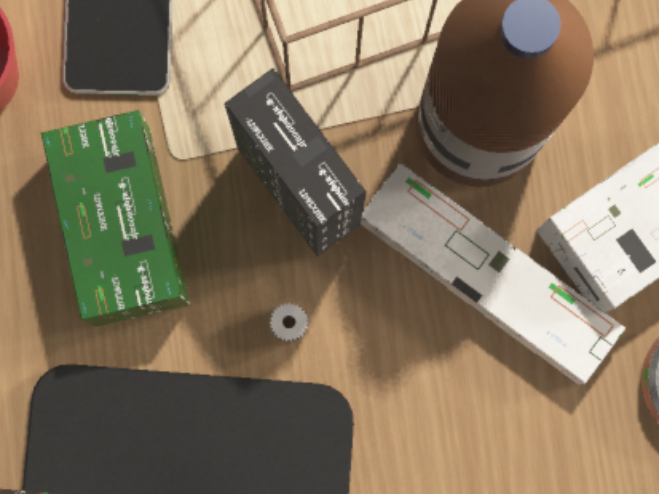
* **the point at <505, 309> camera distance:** 119.4 cm
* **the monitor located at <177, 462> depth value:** 121.1 cm
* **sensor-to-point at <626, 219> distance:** 116.4 cm
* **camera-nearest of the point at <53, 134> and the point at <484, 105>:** The point at <484, 105>
